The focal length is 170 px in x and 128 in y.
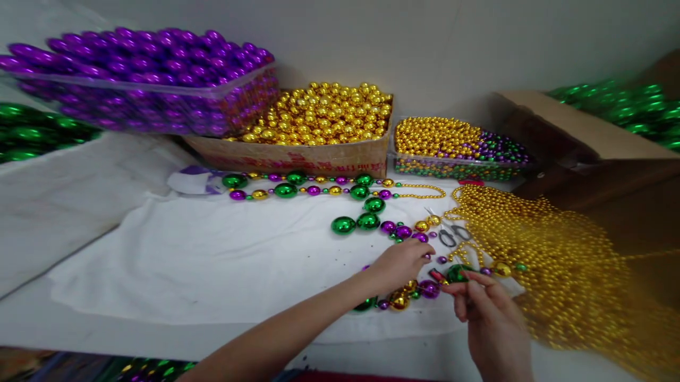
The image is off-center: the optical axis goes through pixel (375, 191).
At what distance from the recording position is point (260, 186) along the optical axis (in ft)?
1.723

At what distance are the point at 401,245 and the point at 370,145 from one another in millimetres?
302

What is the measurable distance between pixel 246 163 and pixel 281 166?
99mm

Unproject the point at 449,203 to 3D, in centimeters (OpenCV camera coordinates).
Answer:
(21.2, 4.6, 49.2)

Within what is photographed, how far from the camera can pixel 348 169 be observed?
49.1 centimetres

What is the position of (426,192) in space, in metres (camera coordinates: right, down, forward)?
(0.156, 0.007, 0.518)

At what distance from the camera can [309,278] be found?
1.093 feet

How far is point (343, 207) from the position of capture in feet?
1.531

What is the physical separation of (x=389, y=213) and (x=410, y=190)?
126mm

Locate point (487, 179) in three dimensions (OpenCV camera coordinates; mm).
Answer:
(374, -52, 570)

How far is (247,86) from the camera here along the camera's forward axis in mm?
404

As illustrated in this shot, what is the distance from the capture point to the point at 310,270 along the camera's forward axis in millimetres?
346

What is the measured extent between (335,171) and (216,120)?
11.32 inches

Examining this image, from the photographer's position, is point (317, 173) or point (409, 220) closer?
point (409, 220)

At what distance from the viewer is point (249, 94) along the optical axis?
41.5 centimetres

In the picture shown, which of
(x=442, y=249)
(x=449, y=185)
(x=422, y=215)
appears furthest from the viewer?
(x=449, y=185)

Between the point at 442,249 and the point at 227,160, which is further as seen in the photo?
the point at 227,160

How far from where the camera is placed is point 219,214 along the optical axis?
0.434m

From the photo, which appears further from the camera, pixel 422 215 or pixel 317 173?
pixel 317 173

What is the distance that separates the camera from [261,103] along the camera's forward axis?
478 mm

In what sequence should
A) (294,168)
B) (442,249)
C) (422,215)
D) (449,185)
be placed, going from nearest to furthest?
(442,249)
(422,215)
(294,168)
(449,185)

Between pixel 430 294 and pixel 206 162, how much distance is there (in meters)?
0.783

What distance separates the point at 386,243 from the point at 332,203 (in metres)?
0.201
